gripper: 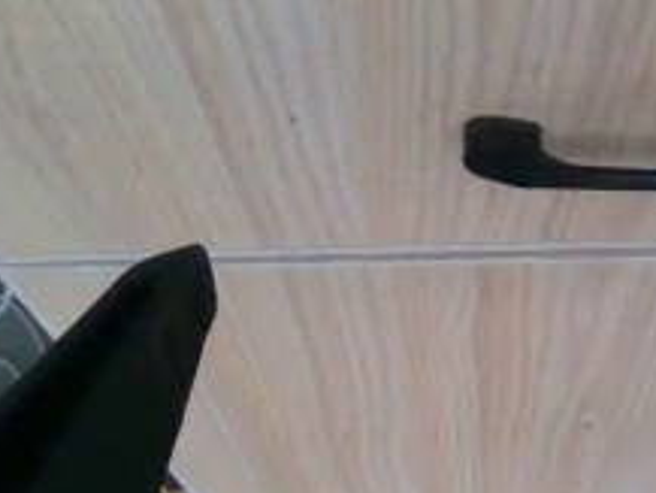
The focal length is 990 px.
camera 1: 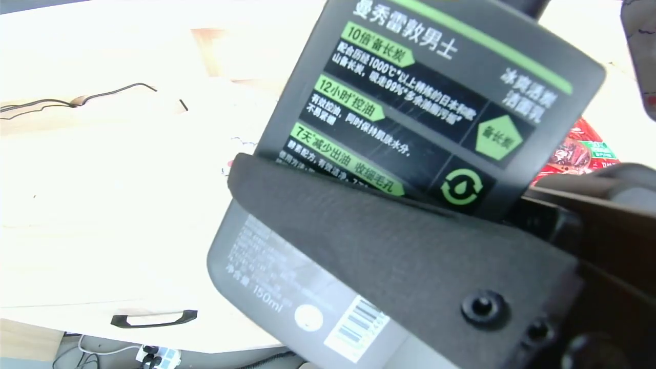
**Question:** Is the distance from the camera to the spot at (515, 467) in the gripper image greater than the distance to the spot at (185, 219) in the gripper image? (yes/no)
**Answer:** Yes

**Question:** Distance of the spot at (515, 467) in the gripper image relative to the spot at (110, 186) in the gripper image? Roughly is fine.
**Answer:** 11 inches

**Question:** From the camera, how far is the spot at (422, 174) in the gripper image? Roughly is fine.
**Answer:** 12 inches

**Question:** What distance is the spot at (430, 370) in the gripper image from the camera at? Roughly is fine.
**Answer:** 16 inches

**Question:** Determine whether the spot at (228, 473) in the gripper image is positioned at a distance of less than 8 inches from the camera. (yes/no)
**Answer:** No

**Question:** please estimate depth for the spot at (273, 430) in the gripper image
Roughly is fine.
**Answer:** 19 inches

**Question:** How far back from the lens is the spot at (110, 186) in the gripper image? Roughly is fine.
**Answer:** 12 inches

